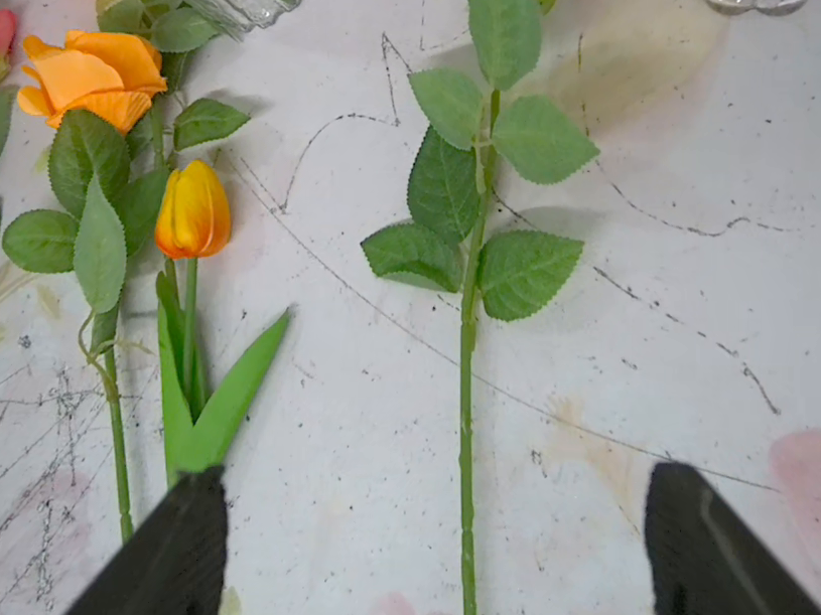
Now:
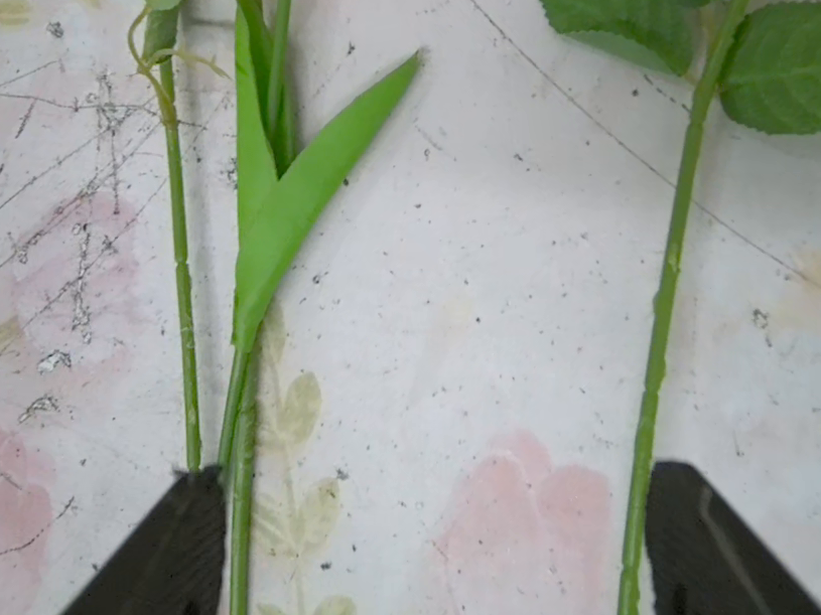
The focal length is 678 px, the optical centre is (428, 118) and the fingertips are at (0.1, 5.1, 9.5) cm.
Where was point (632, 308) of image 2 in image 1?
[454, 470]
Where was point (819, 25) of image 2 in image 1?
[521, 244]
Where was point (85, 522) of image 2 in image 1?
out of view
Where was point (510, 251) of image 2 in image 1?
[367, 446]
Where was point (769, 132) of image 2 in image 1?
[508, 320]
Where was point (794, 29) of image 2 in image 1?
[508, 249]
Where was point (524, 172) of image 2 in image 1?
[370, 382]
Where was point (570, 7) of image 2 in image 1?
[384, 257]
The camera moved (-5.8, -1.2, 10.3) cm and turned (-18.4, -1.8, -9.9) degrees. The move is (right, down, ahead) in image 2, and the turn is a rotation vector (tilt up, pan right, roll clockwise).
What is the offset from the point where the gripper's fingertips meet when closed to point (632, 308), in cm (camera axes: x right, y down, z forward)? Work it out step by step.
Match in image 1: (454, 470)
Lens distortion: small
Without the rotation = (454, 470) rotated by (18.4, 1.8, 9.9) degrees = (435, 228)
Parallax in x = 435 - 632 = -197 px
Pixels from centre = 435 - 428 = 7 px
Depth = (focal length · move right - pixels from centre · move ahead) / parallax = (678 · (-5.8) - 7 · 10.3) / (-197) = (-3932.4 - 72.1) / (-197) = -4004.5 / (-197) = 20.3 cm
Right of the camera ≈ 6.1 cm
Down from the camera ≈ 5.3 cm
From the fingertips = (right, down, depth) - fingertips = (6.1, 5.3, 20.3) - (0.1, 5.1, 9.5) = (6.0, 0.2, 10.8) cm
Would the fingertips close on that exact spot? no
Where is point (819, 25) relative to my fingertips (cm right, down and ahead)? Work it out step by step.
Match in image 1: (521, 244)
Lens distortion: small
Without the rotation = (521, 244) rotated by (18.4, 1.8, 9.9) degrees = (538, 41)
Parallax in x = 538 - 819 = -281 px
Pixels from centre = 538 - 428 = 110 px
Depth = (focal length · move right - pixels from centre · move ahead) / parallax = (678 · (-5.8) - 110 · 10.3) / (-281) = (-3932.4 - 1133) / (-281) = -5065.4 / (-281) = 18.0 cm
Right of the camera ≈ 10.4 cm
Down from the camera ≈ -2.3 cm
From the fingertips = (right, down, depth) - fingertips = (10.4, -2.3, 18.0) - (0.1, 5.1, 9.5) = (10.3, -7.4, 8.5) cm
Would the fingertips close on that exact spot? no
